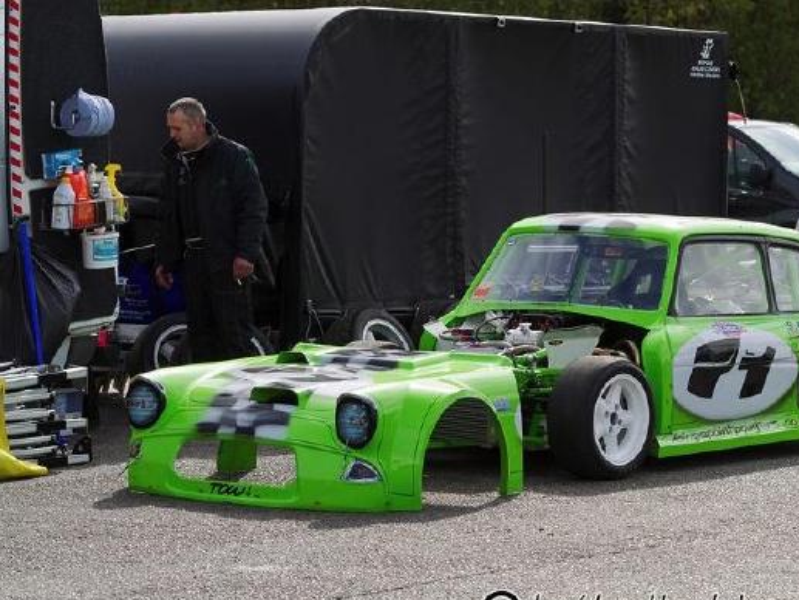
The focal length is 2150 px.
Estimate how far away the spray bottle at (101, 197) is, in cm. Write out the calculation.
Opposite edges: (94, 164), (109, 224)
True size ≈ 35.0 cm
Apparent size = sqrt((109 - 94)^2 + (224 - 164)^2) = 62 px
Distance from the camera = focal length * true size / apparent size = 2150 * 35.0 / 62 = 1213.7 cm
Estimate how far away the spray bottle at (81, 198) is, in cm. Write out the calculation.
Opposite edges: (79, 167), (84, 228)
True size ≈ 34.6 cm
Apparent size = sqrt((84 - 79)^2 + (228 - 167)^2) = 61 px
Distance from the camera = focal length * true size / apparent size = 2150 * 34.6 / 61 = 1219.5 cm
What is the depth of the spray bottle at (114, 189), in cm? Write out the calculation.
Opposite edges: (109, 162), (121, 222)
True size ≈ 34.8 cm
Apparent size = sqrt((121 - 109)^2 + (222 - 162)^2) = 61 px
Distance from the camera = focal length * true size / apparent size = 2150 * 34.8 / 61 = 1226.6 cm
